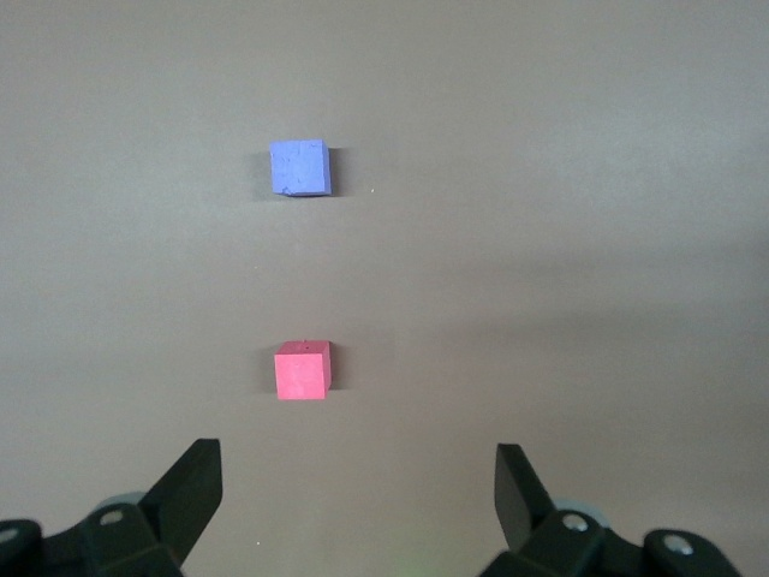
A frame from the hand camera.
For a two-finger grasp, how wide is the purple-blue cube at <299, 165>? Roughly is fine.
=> 0.07 m
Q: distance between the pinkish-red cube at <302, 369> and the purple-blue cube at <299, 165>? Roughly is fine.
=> 0.24 m
